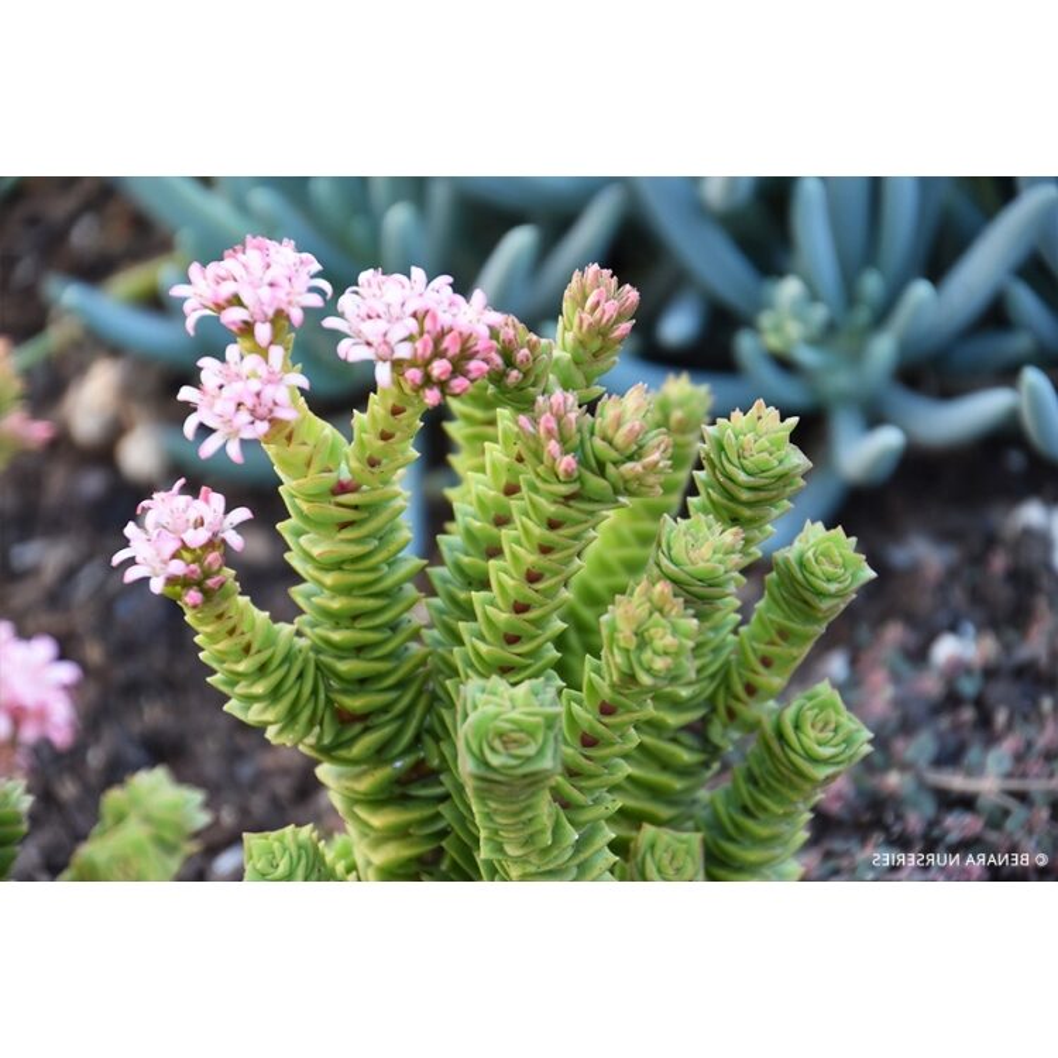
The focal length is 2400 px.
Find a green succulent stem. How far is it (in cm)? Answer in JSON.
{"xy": [367, 624], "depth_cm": 46.2}
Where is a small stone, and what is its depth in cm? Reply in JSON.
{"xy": [95, 405], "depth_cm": 65.9}
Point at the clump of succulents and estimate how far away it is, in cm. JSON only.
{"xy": [509, 594], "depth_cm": 44.6}
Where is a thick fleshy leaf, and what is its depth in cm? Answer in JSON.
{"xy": [700, 243], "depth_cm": 61.7}
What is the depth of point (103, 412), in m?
0.66
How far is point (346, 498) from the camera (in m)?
0.45
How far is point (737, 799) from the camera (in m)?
0.48
